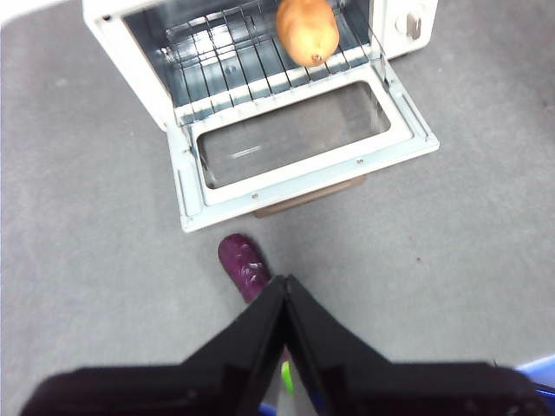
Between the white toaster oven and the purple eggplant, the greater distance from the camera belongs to the white toaster oven.
